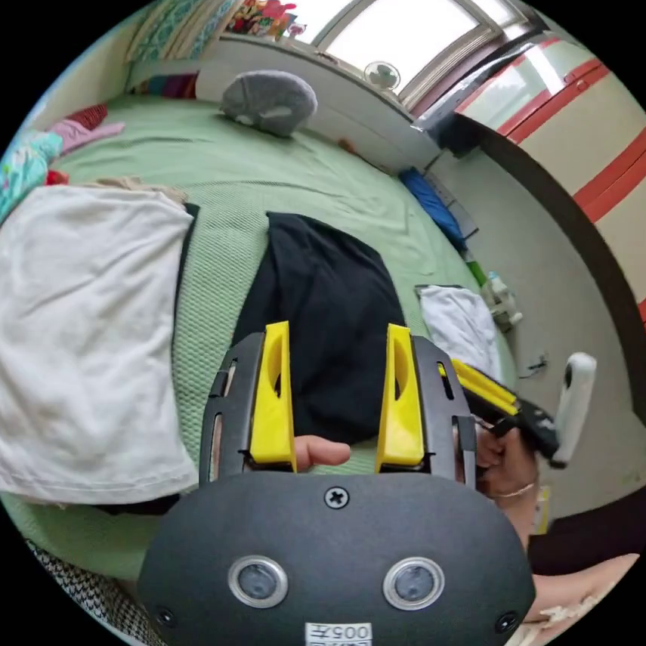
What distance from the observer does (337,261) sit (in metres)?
0.48

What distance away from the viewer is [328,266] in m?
0.46

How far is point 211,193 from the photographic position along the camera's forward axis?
16.61 inches

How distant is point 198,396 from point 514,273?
6.066 feet

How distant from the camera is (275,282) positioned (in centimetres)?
34.8

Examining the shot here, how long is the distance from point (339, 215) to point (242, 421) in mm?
717

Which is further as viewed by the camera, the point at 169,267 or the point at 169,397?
the point at 169,267

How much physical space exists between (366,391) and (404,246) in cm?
65.9

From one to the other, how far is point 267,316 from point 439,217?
5.361ft

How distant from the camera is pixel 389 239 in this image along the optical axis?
743 mm

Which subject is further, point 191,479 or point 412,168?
point 412,168

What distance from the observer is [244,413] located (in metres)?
0.07

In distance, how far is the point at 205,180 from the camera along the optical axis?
0.43 m

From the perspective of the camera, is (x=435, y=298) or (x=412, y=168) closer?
(x=435, y=298)

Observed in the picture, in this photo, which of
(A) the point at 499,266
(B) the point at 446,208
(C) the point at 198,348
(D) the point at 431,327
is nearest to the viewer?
(C) the point at 198,348

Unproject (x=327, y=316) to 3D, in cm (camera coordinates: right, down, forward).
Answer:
(0.8, -1.3, 39.0)

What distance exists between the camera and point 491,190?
1199mm

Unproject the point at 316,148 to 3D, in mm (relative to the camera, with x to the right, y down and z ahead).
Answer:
(-60, -1049, 1033)

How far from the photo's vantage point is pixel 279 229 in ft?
1.35

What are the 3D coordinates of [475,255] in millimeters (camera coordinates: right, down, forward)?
(1209, -563, 1375)

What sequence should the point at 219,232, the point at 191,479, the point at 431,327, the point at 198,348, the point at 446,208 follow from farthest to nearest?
the point at 446,208, the point at 431,327, the point at 219,232, the point at 198,348, the point at 191,479

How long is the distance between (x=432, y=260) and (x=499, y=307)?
0.59 metres

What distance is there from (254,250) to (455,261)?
125.8 cm
